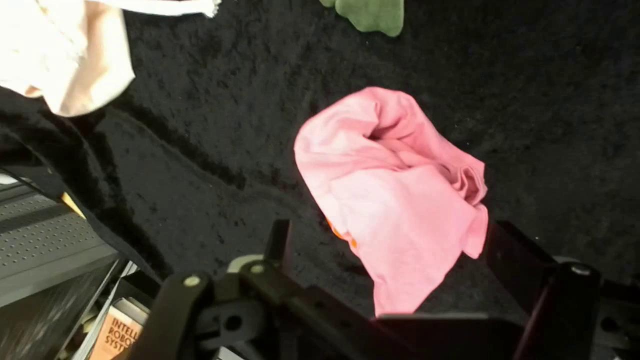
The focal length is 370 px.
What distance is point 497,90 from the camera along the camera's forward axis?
315 mm

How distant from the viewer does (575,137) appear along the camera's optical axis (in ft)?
0.996

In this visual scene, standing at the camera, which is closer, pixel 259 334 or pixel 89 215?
pixel 259 334

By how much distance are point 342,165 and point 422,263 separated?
10.2 centimetres

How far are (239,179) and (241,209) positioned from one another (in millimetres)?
32

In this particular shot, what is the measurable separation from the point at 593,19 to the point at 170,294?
0.358 metres

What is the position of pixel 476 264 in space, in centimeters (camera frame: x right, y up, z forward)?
(13.8, -7.4, 32.8)

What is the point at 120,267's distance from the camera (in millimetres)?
1446

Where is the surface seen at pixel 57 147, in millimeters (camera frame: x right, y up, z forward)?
(-306, 40, 424)

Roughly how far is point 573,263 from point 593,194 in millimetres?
233

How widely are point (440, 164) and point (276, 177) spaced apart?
16.4cm

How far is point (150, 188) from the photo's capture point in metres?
0.413

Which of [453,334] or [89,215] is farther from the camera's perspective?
[89,215]

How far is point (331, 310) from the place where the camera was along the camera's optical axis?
3.49 inches

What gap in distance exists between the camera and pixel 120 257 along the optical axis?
1.413 meters

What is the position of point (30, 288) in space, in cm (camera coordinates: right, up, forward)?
(-84.3, -30.7, 106.2)

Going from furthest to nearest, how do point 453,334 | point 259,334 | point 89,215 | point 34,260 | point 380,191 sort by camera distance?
1. point 34,260
2. point 89,215
3. point 380,191
4. point 259,334
5. point 453,334

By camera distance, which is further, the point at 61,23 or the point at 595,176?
the point at 61,23

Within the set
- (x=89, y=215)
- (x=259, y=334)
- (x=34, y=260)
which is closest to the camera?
(x=259, y=334)

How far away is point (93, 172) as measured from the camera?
42.2 cm

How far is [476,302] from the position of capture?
332 mm

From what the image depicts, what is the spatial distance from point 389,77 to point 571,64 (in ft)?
0.481

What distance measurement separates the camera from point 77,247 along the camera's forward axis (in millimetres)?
1257
